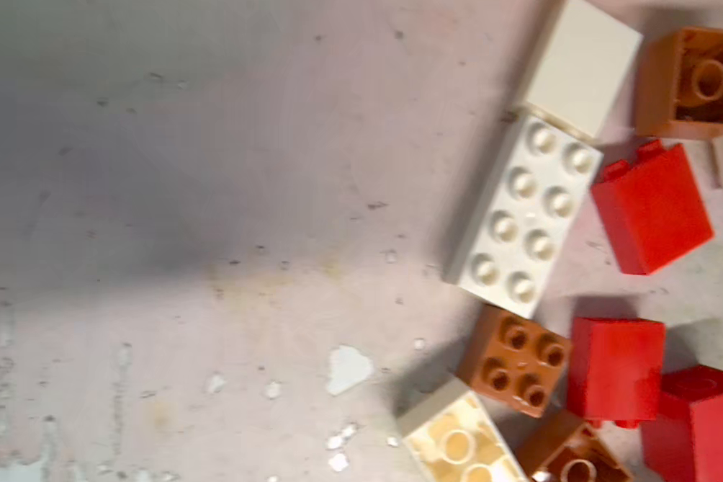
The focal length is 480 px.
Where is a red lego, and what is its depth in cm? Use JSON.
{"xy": [647, 198], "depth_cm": 18.8}
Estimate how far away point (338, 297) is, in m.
0.20
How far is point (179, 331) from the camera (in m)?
0.19
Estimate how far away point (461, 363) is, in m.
0.20
